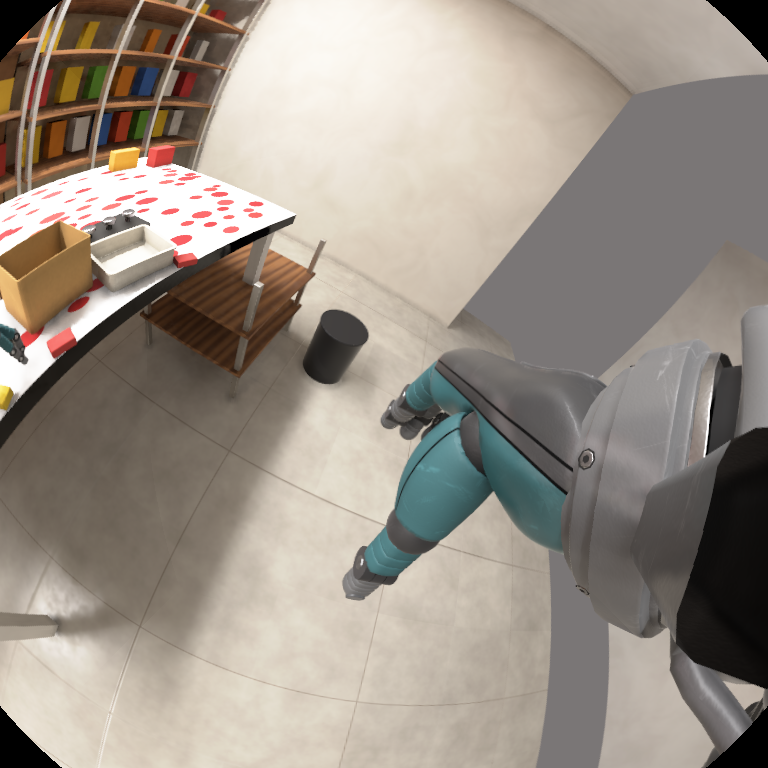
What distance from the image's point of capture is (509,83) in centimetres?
131.7

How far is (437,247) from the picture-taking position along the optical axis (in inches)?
93.00

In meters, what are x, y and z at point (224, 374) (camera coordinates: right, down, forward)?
(-0.770, -0.046, 1.321)

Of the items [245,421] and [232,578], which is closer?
[232,578]

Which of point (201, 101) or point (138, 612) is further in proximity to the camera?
point (201, 101)

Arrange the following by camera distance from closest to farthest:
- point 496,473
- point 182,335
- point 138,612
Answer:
point 496,473 → point 138,612 → point 182,335

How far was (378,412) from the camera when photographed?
5.524ft

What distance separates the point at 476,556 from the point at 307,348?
1.496 meters

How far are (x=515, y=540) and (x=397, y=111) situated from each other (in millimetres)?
3133

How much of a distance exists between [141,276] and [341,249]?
7.481ft

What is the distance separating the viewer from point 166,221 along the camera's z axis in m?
0.634

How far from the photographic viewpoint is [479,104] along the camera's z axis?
1502mm

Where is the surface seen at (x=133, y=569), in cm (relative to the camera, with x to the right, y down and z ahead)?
(-83.8, 62.1, 62.4)

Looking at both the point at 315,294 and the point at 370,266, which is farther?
the point at 370,266

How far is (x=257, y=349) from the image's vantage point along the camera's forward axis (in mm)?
1267

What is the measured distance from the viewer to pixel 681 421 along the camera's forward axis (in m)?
0.030

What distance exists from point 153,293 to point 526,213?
8.301 feet

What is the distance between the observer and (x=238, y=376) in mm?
1139

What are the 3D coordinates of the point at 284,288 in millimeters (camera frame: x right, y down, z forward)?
(-452, -434, 1275)

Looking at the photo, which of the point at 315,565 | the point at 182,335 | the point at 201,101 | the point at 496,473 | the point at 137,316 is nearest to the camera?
the point at 496,473

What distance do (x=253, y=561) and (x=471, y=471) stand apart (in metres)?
1.126

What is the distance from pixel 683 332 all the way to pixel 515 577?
283.7 centimetres

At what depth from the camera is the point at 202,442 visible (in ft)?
3.500
